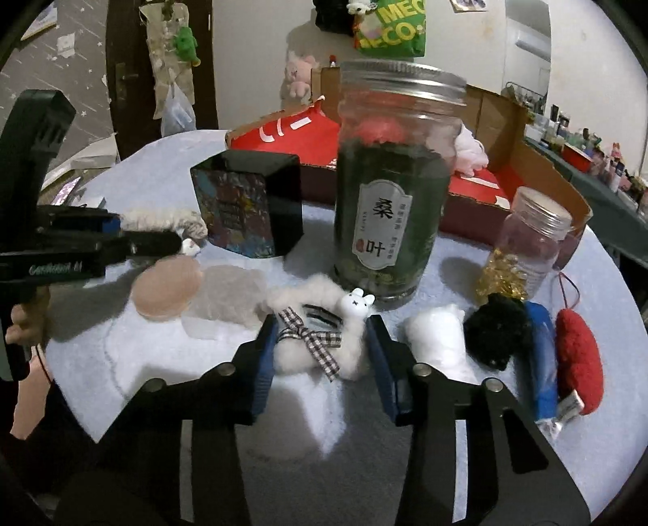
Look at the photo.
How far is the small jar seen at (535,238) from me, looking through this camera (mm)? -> The small jar seen at (535,238) sits about 99 millimeters away.
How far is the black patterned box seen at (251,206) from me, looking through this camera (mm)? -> The black patterned box seen at (251,206) sits about 145 millimeters away.
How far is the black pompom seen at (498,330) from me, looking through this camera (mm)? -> The black pompom seen at (498,330) sits about 100 millimeters away.
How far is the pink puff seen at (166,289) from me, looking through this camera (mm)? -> The pink puff seen at (166,289) sits about 137 millimeters away.
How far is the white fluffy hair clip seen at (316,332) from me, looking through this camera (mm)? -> The white fluffy hair clip seen at (316,332) sits about 110 millimeters away.
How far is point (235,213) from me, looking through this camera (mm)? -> Point (235,213) sits about 156 millimeters away.
